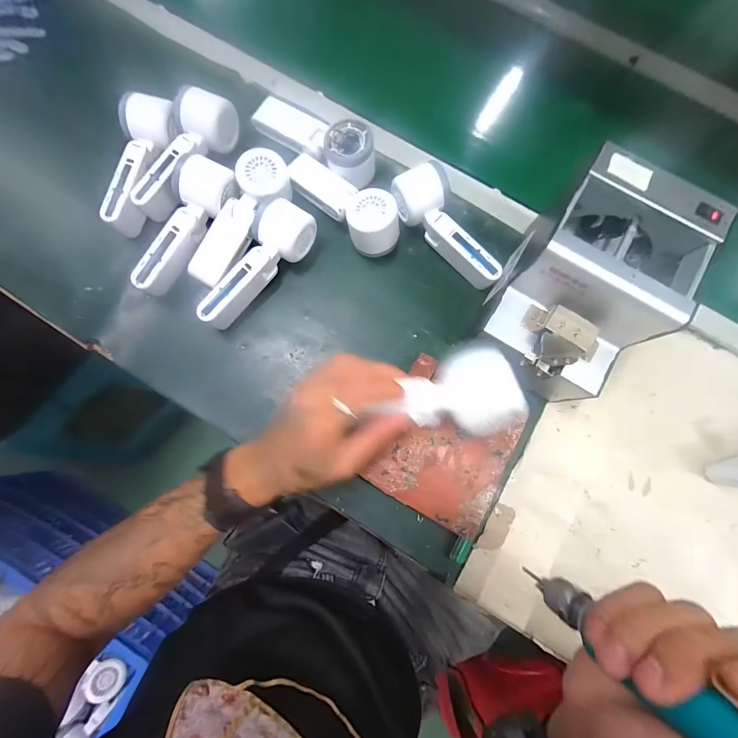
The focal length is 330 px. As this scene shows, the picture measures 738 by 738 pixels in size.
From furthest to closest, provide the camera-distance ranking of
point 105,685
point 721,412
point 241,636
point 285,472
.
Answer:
point 105,685
point 721,412
point 241,636
point 285,472

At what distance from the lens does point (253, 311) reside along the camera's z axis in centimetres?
39.3

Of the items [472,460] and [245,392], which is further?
[245,392]

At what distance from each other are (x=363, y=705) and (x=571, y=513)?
10.76 inches

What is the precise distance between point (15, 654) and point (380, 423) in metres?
0.30

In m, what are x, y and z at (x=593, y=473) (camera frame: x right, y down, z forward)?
(0.251, 0.117, 0.367)

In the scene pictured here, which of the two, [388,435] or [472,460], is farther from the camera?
[472,460]

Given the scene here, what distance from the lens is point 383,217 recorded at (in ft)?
1.18

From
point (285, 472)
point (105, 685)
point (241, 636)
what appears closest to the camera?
point (285, 472)

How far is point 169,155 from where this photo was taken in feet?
1.24

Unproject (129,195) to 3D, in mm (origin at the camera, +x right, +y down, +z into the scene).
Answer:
(-272, -196, 371)

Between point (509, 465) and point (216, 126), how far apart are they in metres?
0.52

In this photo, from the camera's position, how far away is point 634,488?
0.37 metres

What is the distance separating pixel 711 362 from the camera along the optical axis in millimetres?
386

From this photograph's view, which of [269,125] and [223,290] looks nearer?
[223,290]

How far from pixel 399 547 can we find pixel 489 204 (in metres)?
0.43

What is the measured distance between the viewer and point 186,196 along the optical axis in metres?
0.36

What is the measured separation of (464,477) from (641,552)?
0.705ft

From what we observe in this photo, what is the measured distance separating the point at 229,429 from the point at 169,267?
192 millimetres

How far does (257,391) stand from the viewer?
0.38 metres

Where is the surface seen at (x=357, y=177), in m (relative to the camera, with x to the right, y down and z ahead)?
(-0.014, -0.230, 0.394)

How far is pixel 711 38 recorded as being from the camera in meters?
0.58

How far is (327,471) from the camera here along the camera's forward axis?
0.26m
